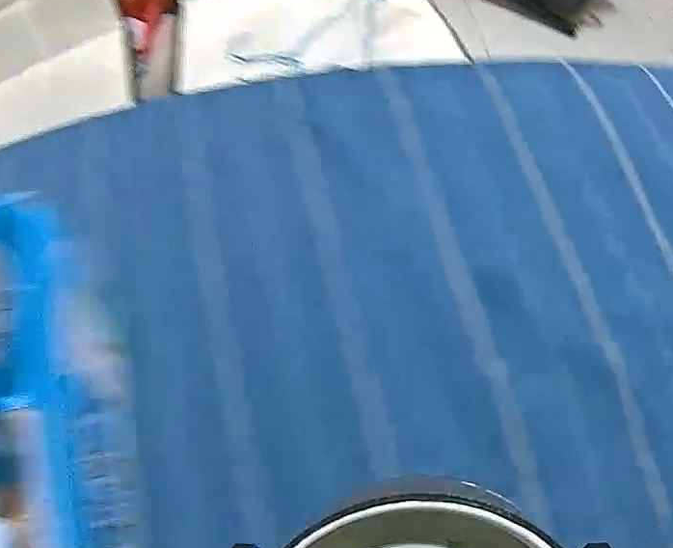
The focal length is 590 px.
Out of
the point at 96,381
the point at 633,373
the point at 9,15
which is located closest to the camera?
the point at 96,381

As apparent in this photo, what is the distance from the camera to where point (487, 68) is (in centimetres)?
38.1

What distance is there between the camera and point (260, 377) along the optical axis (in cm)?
28.8

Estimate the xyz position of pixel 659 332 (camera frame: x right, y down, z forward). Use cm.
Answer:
(17.6, 2.7, 29.0)

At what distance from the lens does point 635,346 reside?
28.6 centimetres

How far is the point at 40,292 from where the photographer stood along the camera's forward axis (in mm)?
209

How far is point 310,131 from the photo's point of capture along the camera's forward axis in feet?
1.174

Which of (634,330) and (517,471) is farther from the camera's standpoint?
(634,330)

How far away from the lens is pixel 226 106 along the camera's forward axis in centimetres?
37.2

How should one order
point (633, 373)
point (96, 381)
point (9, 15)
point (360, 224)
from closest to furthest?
point (96, 381) → point (633, 373) → point (360, 224) → point (9, 15)

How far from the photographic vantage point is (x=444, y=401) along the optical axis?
0.912ft

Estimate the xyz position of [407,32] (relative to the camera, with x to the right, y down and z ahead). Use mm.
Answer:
(93, -365, 829)

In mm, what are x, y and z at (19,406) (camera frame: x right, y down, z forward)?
(-173, 62, 281)

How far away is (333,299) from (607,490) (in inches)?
6.70

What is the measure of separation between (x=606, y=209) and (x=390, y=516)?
0.293m

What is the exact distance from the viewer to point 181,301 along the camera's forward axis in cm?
31.0

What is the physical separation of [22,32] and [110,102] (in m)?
0.248

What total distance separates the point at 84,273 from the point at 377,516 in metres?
0.281

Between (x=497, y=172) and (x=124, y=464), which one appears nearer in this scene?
(x=124, y=464)

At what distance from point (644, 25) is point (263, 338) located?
5.612 feet

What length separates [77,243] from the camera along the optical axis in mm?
331

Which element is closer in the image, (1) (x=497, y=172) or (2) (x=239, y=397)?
(2) (x=239, y=397)

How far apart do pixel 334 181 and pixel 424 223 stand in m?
0.058
